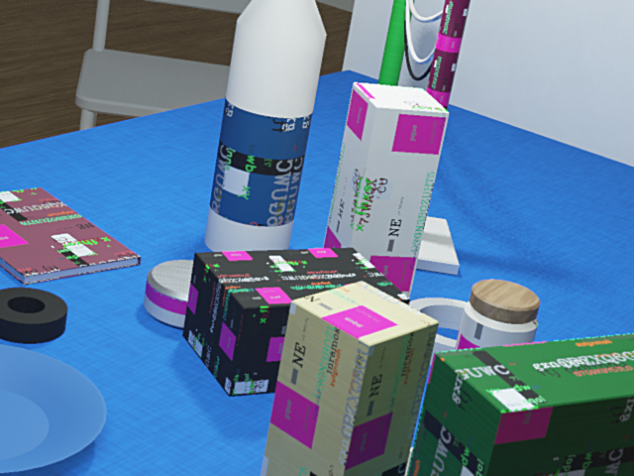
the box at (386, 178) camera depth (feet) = 4.1
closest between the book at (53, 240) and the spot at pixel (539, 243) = book at (53, 240)
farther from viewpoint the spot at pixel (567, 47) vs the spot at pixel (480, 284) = spot at pixel (567, 47)
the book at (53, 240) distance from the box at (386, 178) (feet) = 1.1
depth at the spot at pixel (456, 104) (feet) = 6.7
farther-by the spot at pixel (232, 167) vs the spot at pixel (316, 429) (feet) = 1.6
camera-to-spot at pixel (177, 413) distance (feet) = 3.5
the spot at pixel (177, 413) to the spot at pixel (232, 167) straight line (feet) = 1.1
